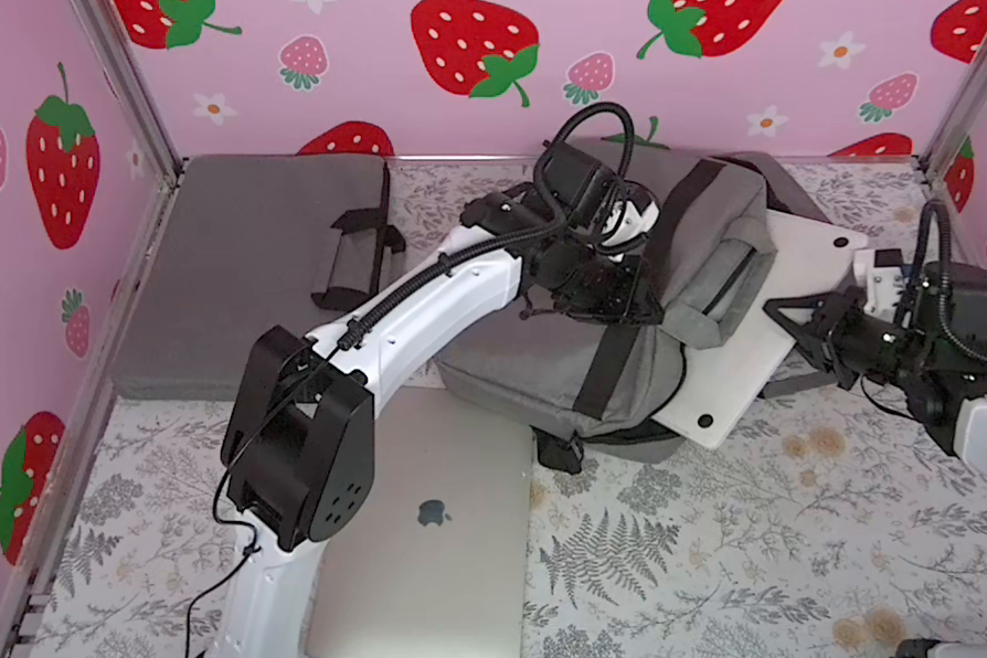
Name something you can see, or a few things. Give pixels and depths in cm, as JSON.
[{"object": "grey zippered laptop sleeve", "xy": [235, 240], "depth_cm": 108.8}]
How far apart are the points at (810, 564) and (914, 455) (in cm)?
19.3
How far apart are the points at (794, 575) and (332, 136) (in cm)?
86.8
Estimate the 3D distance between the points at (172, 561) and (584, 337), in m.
0.505
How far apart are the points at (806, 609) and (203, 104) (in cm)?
101.9
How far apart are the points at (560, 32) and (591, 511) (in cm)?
62.5
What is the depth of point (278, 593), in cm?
58.4
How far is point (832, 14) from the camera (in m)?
1.090
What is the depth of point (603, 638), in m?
0.817
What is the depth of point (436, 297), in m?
0.591
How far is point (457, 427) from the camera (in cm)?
95.1
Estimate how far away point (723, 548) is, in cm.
87.4
